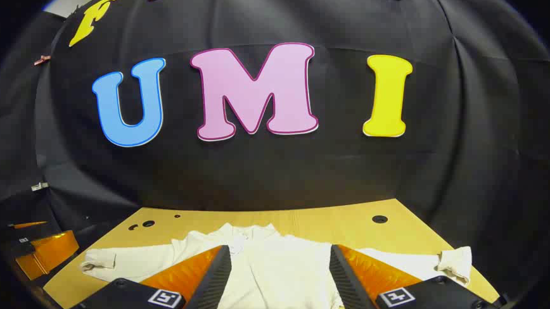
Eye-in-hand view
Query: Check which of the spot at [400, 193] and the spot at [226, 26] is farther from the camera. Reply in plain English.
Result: The spot at [400, 193], it's more distant.
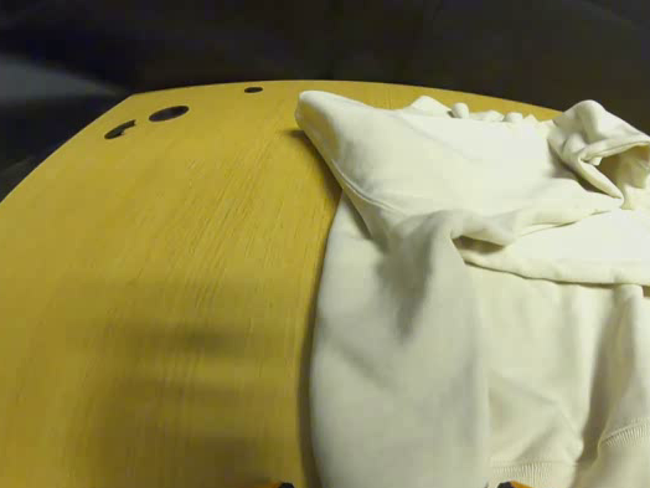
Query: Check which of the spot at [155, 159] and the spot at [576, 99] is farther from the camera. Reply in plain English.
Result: The spot at [576, 99], it's more distant.
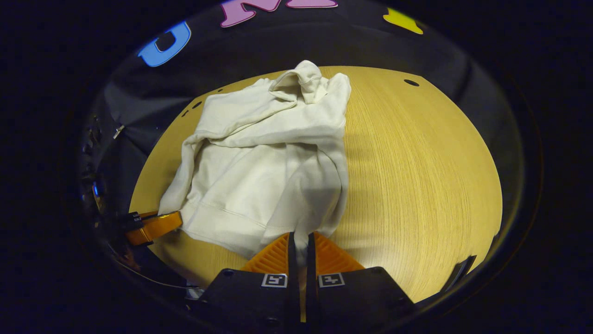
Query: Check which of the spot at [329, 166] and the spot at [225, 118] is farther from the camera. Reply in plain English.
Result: The spot at [225, 118], it's more distant.
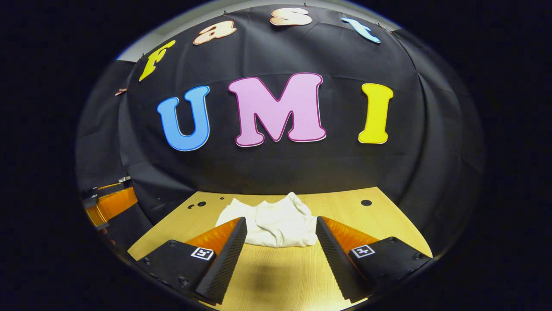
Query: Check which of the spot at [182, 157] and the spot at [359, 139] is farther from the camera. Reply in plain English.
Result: The spot at [182, 157], it's more distant.
